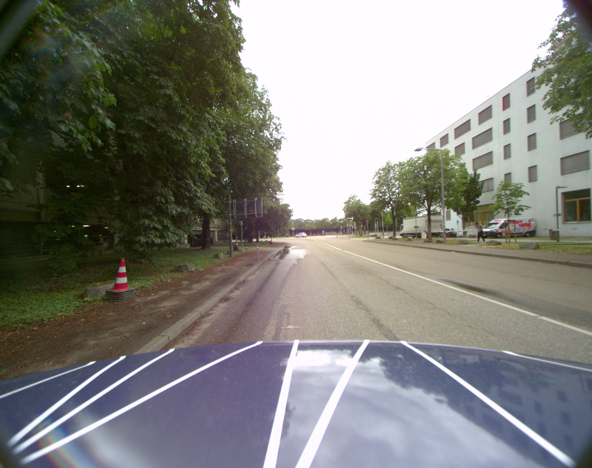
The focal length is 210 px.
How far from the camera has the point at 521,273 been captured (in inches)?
294

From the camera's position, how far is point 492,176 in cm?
3089

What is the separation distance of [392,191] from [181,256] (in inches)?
990

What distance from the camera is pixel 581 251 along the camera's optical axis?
33.8 feet

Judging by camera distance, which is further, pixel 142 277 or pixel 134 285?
pixel 142 277

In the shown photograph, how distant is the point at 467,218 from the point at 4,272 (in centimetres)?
4424

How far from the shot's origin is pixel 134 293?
566 centimetres

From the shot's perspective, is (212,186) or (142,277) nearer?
(142,277)

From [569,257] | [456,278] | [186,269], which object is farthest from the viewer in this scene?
[569,257]

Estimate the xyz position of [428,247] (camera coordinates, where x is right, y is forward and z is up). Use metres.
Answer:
(10.90, 17.22, -0.90)

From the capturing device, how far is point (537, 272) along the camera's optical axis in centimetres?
745

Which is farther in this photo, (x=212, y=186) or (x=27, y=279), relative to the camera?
(x=212, y=186)

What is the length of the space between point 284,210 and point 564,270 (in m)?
26.7

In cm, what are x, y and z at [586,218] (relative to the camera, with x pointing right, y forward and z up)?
(3242, 2327, 201)

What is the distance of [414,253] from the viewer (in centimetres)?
1436

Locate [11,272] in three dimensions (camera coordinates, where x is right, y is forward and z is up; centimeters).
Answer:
(-1077, 785, -135)

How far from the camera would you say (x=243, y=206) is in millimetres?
14305

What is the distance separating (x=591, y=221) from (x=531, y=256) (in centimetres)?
2086

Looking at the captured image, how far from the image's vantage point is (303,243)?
1410 inches

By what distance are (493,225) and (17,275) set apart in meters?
40.9

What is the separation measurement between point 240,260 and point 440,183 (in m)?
20.5

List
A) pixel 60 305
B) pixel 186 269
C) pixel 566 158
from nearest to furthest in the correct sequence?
pixel 60 305 → pixel 186 269 → pixel 566 158

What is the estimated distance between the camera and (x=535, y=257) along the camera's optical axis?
9.92m
